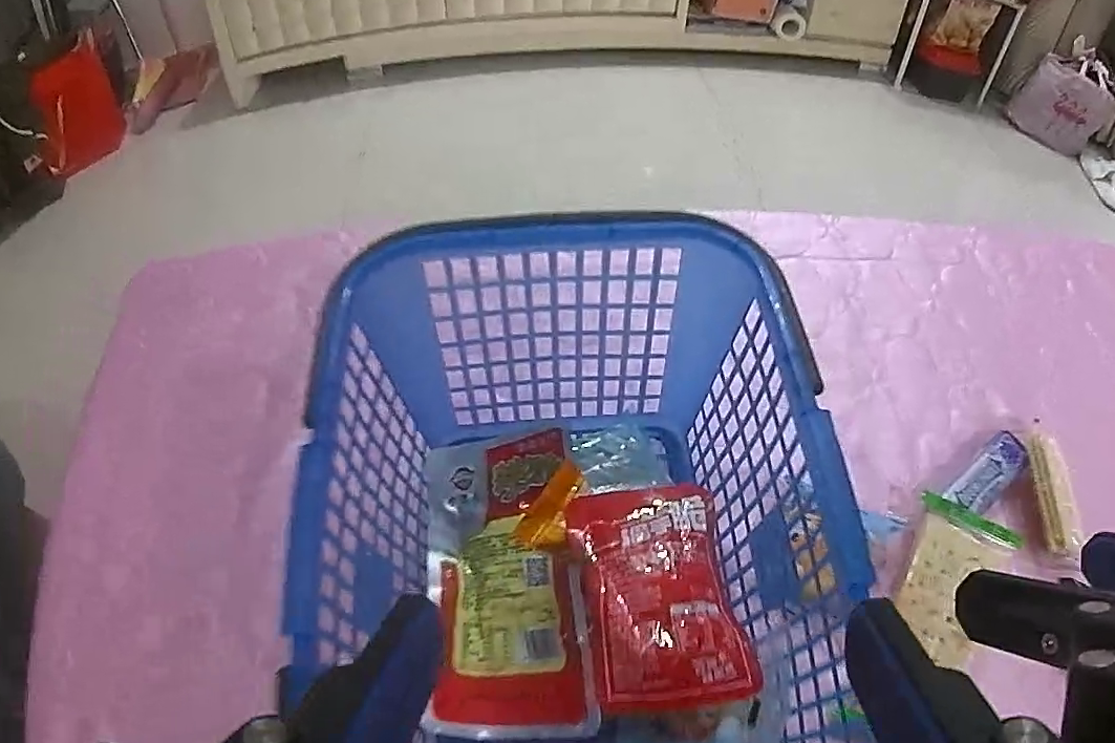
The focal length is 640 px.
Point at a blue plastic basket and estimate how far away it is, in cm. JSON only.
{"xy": [566, 251], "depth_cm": 25.5}
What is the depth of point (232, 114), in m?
1.203
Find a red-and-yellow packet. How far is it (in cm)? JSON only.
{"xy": [504, 619], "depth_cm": 26.9}
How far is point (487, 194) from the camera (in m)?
1.080
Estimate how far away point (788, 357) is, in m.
0.225
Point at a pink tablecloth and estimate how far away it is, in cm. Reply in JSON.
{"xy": [190, 564], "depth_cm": 28.0}
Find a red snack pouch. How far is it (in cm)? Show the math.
Location: (668, 601)
Opposite edges: (592, 613), (721, 586)
Size in pixels = √((721 − 592)² + (613 − 586)²) = 132 px
Real size ≈ 4.8 cm
Distance from the camera = focal length × real size / size in pixels = 640 × 4.8 / 132 = 23.3 cm
